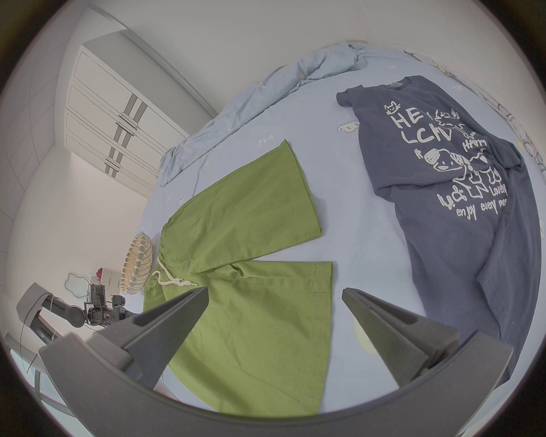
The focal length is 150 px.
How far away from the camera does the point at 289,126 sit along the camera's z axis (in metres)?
0.364

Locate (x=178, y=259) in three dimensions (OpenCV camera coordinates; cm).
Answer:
(-22.3, 9.7, 30.5)

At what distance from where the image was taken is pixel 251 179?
12.82 inches

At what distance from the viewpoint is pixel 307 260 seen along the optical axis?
19.4 cm

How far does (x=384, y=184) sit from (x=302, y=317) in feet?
0.661

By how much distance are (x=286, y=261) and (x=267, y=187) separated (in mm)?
154

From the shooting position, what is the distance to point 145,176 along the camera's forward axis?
4.843 feet

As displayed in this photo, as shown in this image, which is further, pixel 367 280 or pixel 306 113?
pixel 306 113

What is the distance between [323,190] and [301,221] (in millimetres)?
69

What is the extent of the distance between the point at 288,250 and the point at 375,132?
256 millimetres

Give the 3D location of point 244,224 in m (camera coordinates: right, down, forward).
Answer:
(-0.046, 0.009, 0.244)

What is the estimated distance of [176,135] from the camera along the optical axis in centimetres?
107.2

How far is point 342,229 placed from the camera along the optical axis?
187 mm

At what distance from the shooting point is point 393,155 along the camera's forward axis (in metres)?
0.176

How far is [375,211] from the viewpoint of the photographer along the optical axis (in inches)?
6.79

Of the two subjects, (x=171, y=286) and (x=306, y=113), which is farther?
(x=306, y=113)

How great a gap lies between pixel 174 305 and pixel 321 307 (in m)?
0.154

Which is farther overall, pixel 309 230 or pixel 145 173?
pixel 145 173

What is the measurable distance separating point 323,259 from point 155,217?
877 mm

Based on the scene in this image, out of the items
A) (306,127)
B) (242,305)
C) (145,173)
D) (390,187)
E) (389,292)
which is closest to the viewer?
(389,292)

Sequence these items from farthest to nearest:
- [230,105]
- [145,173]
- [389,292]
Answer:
[145,173]
[230,105]
[389,292]

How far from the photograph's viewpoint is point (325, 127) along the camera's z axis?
0.290 m

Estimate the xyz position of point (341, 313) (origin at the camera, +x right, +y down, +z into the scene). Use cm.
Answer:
(8.0, 11.0, 14.4)
